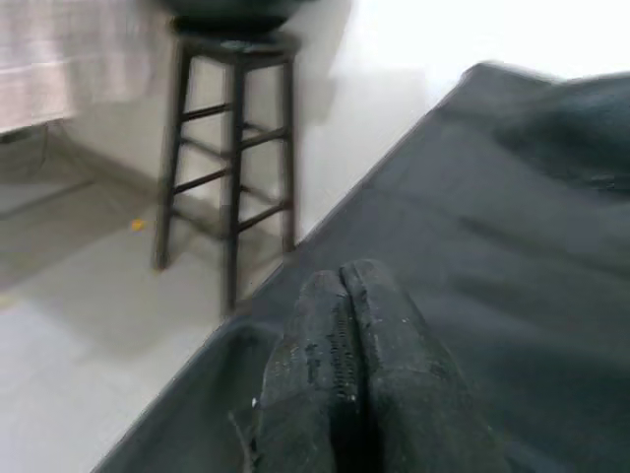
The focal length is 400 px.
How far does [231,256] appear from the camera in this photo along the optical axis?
93.1 cm

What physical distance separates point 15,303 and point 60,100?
48.4 centimetres

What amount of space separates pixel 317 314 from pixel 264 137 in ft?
2.84

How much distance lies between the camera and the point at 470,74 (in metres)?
0.53

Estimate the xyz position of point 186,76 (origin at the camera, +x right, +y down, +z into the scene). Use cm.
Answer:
(-28.0, -33.7, 82.5)

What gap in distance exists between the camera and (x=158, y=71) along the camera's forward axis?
2.903 ft

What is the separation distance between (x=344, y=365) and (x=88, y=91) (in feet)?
3.05

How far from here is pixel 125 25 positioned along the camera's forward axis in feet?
2.61

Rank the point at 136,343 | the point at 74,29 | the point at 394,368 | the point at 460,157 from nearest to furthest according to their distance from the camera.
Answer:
the point at 394,368
the point at 460,157
the point at 74,29
the point at 136,343

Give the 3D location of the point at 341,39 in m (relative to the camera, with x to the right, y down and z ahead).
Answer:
(0.042, -0.426, 0.854)

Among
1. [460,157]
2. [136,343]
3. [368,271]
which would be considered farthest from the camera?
[136,343]

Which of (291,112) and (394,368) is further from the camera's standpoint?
(291,112)

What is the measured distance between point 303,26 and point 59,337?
865 mm

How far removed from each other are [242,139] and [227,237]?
0.737 feet

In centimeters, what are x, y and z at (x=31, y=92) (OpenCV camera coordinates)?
(-52.3, -26.6, 71.7)

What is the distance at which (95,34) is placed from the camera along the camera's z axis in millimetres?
761

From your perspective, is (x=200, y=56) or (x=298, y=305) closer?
(x=298, y=305)

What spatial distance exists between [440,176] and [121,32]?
31.28 inches

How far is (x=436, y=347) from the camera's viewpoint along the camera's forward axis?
0.215 ft

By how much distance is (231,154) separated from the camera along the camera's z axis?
83.0 centimetres

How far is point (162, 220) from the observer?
40.34 inches

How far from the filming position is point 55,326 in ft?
2.92

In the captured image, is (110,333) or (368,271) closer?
(368,271)
